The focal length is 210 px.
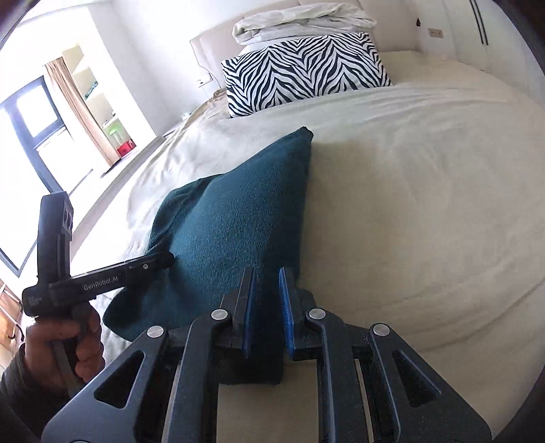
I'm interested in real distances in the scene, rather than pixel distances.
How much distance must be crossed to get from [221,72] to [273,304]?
1964 mm

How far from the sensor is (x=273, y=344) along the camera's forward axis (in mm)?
124

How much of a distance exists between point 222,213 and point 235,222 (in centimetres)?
3.0

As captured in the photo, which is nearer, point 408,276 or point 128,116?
point 408,276

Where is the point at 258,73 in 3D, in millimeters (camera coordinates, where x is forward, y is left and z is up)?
(618, 22, 522)

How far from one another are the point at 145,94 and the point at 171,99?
1.074ft

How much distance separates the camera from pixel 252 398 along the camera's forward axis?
122 mm

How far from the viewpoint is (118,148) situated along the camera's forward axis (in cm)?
204.5

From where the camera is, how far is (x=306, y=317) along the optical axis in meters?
0.07

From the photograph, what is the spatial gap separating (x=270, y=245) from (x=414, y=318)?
0.447ft

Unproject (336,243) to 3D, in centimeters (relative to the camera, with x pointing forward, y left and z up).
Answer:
(19.8, -7.1, -2.3)

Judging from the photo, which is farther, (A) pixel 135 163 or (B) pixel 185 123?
(A) pixel 135 163

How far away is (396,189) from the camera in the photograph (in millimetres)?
211

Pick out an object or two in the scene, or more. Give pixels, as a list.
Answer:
- crumpled white duvet [300, 20]

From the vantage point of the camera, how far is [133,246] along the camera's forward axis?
1.106ft

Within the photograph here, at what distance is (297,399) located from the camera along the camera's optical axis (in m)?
0.11

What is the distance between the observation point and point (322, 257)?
194mm

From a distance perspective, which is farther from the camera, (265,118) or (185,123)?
(185,123)
